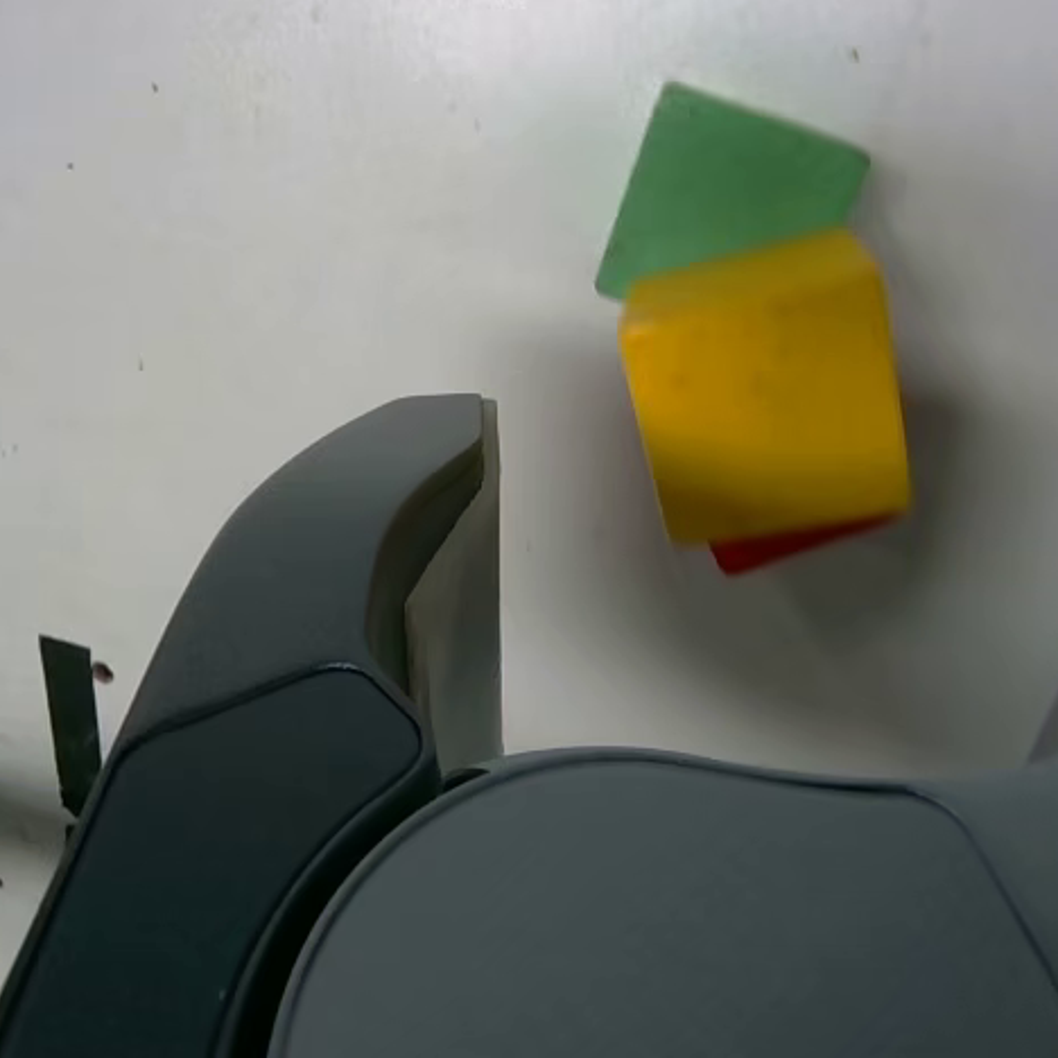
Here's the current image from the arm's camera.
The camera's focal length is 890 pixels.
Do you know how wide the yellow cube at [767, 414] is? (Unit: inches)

approx. 1.8 in

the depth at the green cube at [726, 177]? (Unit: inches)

approx. 7.7 in

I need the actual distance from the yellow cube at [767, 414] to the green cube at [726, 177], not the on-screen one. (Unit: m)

approx. 0.064 m

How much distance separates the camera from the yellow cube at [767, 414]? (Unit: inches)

approx. 6.5 in

